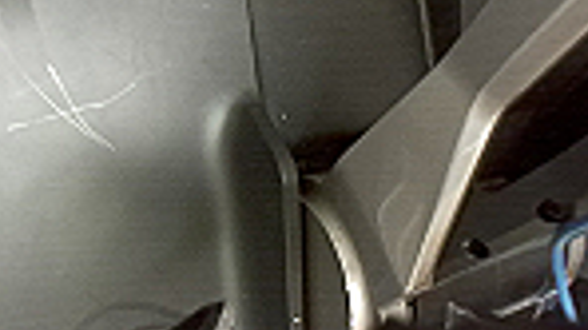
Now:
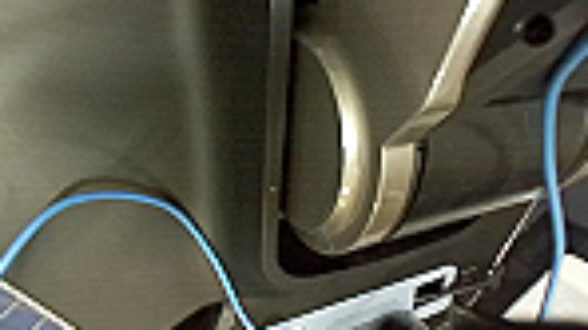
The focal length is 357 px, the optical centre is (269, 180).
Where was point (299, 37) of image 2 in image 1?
[307, 203]
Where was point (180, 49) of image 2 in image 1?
[216, 215]
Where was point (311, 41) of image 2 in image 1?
[317, 210]
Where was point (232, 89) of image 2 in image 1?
[257, 242]
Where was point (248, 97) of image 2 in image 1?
[270, 249]
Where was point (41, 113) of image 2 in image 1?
[114, 277]
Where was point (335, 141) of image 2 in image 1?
[342, 290]
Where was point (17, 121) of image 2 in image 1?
[96, 286]
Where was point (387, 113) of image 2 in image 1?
[378, 274]
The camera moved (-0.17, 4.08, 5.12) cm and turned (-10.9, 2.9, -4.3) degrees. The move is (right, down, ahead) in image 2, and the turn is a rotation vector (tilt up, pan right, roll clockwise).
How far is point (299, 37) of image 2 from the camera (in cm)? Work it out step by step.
Same point in image 1: (307, 203)
Lens distortion: small
With the camera's turn undone = (307, 203) rotated by (10.9, -2.9, 4.3) degrees = (290, 137)
Shift in y = 137 − 37 = 100 px
Pixels from centre = 137 − 180 = -43 px
Depth = (focal length × move down − pixels from centre × move ahead) ÷ shift = (357 × 4.08 − (-43) × 5.12) ÷ 100 = (1456.56 − (-220.16)) ÷ 100 = 1676.72 ÷ 100 = 16.8 cm
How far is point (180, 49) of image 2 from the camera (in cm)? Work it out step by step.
Same point in image 1: (216, 215)
Lens distortion: small
With the camera's turn undone = (216, 215) rotated by (10.9, -2.9, 4.3) degrees = (197, 142)
Shift in y = 142 − 49 = 93 px
Pixels from centre = 142 − 180 = -38 px
Depth = (focal length × move down − pixels from centre × move ahead) ÷ shift = (357 × 4.08 − (-38) × 5.12) ÷ 93 = (1456.56 − (-194.56)) ÷ 93 = 1651.12 ÷ 93 = 17.8 cm
